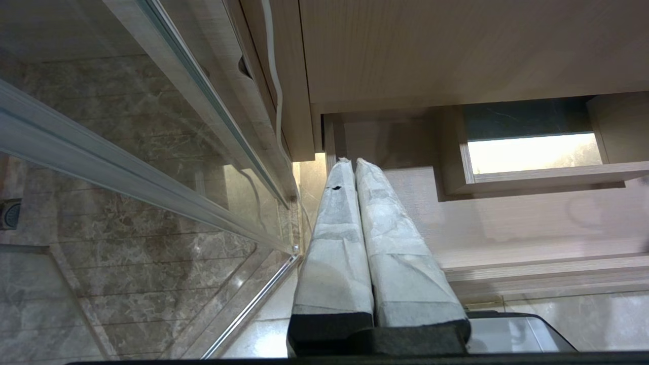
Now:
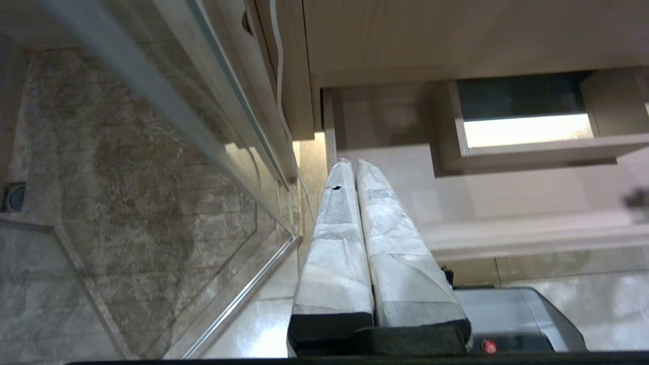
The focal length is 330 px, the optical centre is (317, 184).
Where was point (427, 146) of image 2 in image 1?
[430, 169]
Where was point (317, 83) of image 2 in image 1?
[318, 110]
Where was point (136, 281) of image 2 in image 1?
[134, 302]
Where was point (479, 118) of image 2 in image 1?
[484, 138]
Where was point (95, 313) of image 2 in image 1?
[91, 335]
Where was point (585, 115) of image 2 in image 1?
[593, 137]
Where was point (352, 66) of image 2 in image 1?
[354, 95]
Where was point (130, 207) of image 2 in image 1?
[127, 225]
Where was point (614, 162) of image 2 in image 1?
[623, 185]
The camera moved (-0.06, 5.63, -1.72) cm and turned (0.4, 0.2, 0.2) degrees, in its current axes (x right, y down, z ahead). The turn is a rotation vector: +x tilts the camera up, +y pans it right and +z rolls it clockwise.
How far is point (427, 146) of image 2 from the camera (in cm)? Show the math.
In image 1: (430, 169)
Lens distortion: small
Corrected for the turn = (430, 169) rotated by (-0.4, -0.2, -0.2) degrees = (429, 171)
Parallax in y = 171 - 146 = 25 px
Pixels from centre = 171 - 184 = -13 px
Depth = (focal length * move down - pixels from centre * move ahead) / parallax = (330 * 5.63 - (-13) * (-1.72)) / 25 = (1857.9 - 22.36) / 25 = 1835.54 / 25 = 73.4 cm
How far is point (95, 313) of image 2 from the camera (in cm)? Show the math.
In image 1: (91, 335)
Lens distortion: small
Corrected for the turn = (91, 335) rotated by (-0.4, -0.2, -0.2) degrees = (89, 339)
Parallax in y = 339 - 313 = 26 px
Pixels from centre = 339 - 184 = 155 px
Depth = (focal length * move down - pixels from centre * move ahead) / parallax = (330 * 5.63 - 155 * (-1.72)) / 26 = (1857.9 - (-266.6)) / 26 = 2124.5 / 26 = 81.7 cm
